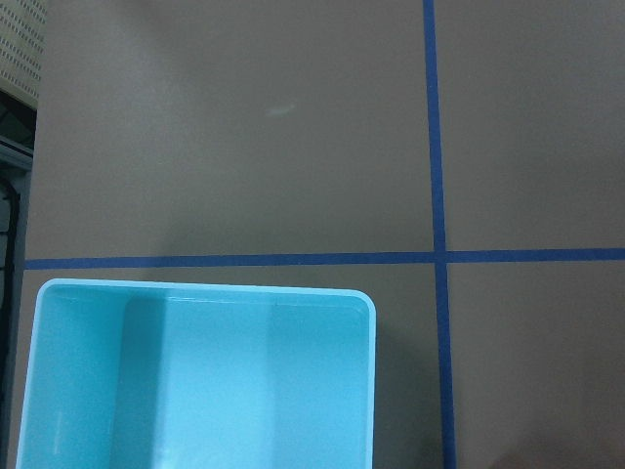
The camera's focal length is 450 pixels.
Please tell me the depth of pixel x=58, y=387 as seen from the camera.
344 mm

Okay, how far behind pixel x=572, y=412 does pixel x=173, y=200 sit?
72 mm

Give the 3D distance separating pixel x=329, y=265 and pixel x=173, y=200.
163 mm

Find out if pixel x=329, y=265 is farther than 1000 mm from the camera
no

How far back from the lens is pixel x=274, y=326?
404 mm

